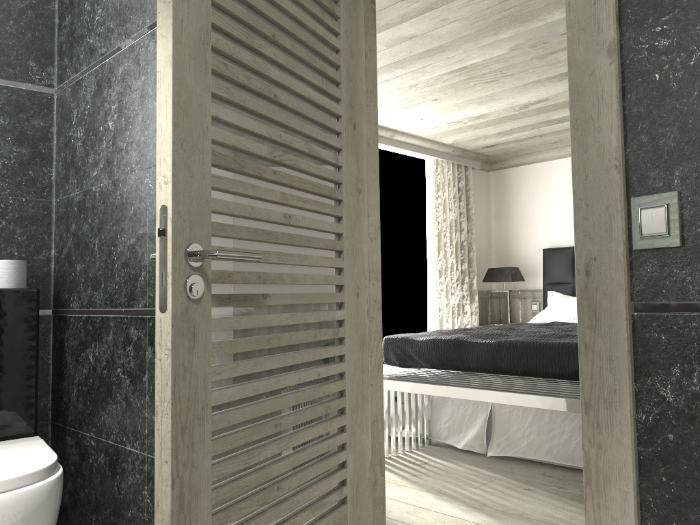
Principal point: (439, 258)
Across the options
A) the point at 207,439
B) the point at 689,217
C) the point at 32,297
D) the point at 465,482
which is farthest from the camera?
the point at 465,482

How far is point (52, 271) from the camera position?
2997 mm

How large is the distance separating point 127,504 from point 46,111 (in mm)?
1985

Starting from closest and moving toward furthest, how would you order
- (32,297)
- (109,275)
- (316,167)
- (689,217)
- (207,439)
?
(689,217) < (207,439) < (316,167) < (109,275) < (32,297)

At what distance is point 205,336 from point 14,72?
2304 mm

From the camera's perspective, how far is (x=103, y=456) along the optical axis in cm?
253

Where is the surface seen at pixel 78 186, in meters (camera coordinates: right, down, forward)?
(-1.70, -0.33, 2.81)

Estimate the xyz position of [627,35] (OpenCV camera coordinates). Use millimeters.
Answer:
(473, -561, 1504)

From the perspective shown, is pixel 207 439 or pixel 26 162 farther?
pixel 26 162

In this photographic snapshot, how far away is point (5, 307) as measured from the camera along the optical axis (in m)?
2.67

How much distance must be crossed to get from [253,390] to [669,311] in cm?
117

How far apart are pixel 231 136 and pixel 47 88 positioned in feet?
6.52

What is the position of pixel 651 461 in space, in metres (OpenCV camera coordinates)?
(0.51, 0.49, 1.43)

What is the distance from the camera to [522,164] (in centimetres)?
744

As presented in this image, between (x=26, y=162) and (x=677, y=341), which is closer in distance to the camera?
(x=677, y=341)

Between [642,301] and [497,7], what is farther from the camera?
[497,7]

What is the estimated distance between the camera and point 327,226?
2.19 meters

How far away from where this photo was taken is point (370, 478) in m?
2.41

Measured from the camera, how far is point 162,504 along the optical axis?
1.45m

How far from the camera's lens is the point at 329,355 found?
2.16 metres

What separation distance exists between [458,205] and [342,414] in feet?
16.4

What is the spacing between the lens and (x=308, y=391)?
6.64 feet

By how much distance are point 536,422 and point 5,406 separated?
2855 mm
